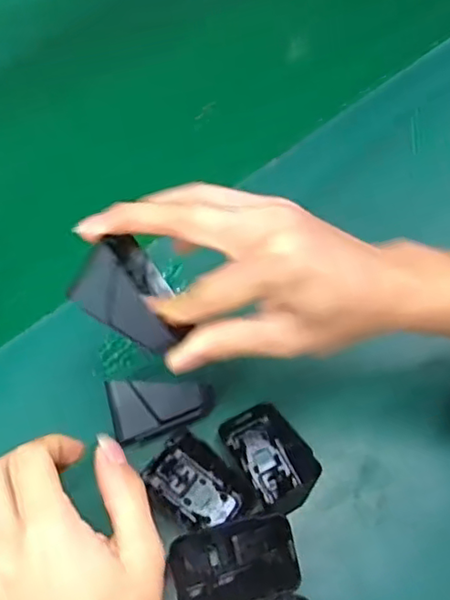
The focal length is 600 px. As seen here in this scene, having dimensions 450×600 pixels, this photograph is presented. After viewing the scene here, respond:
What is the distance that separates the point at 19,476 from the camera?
0.291 m

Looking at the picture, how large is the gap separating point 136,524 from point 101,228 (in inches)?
5.66

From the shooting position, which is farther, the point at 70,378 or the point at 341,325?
the point at 70,378

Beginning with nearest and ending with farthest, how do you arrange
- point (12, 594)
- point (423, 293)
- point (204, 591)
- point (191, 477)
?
point (12, 594)
point (423, 293)
point (204, 591)
point (191, 477)

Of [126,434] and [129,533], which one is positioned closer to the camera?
[129,533]

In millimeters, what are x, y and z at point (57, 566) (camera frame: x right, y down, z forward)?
(-73, 117, 274)

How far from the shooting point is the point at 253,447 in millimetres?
418

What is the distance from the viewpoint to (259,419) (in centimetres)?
41.9

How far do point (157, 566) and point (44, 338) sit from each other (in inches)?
7.87

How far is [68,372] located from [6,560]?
16.8 cm

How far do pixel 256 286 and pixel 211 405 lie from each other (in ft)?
0.495

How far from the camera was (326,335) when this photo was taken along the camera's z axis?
0.294m

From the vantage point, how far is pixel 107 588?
27.5 cm

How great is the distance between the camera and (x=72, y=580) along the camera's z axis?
27.3cm

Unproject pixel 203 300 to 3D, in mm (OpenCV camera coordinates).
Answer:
(-10, 0, 293)

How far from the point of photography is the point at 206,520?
1.290ft

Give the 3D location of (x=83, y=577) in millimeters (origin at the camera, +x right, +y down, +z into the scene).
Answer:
(-62, 122, 274)

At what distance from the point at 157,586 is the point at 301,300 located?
0.148m

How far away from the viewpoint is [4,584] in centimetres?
27.6

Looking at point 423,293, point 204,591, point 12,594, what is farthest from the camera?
point 204,591

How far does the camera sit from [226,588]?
36.8 centimetres

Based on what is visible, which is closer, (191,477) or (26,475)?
(26,475)

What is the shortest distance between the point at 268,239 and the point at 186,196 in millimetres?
57
